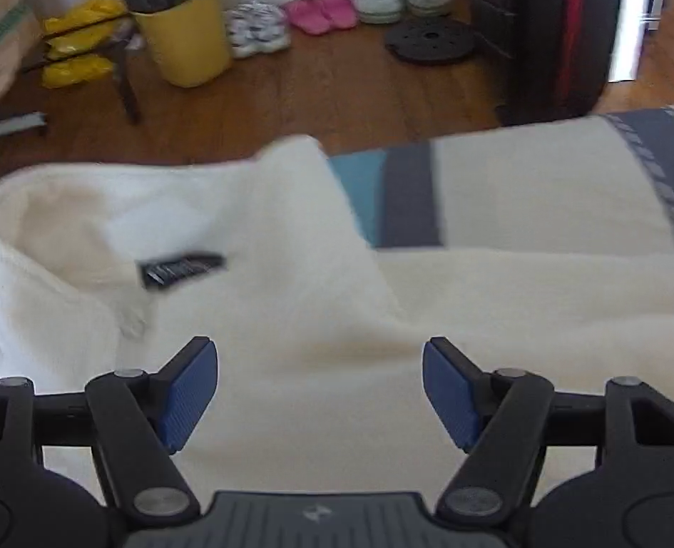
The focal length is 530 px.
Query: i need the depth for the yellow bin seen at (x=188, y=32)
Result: about 43.3 in
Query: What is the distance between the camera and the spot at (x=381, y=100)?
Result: about 43.1 in
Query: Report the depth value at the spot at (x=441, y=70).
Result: about 45.1 in
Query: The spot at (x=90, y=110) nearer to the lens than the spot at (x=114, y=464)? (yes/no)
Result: no
